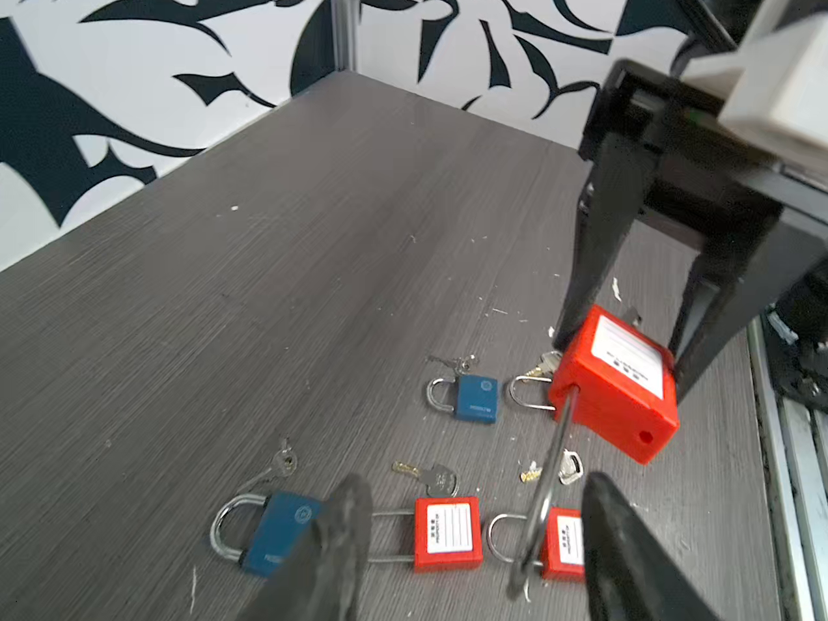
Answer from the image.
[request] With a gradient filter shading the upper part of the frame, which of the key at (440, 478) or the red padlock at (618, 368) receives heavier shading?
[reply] the red padlock
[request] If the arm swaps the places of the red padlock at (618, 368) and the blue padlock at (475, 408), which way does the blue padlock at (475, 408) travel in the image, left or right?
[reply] right
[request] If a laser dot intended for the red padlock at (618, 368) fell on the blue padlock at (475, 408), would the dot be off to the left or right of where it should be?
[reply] left
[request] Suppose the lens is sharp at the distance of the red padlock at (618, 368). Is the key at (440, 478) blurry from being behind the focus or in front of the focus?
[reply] behind the focus
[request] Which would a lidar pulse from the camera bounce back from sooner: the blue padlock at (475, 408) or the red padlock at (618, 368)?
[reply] the red padlock
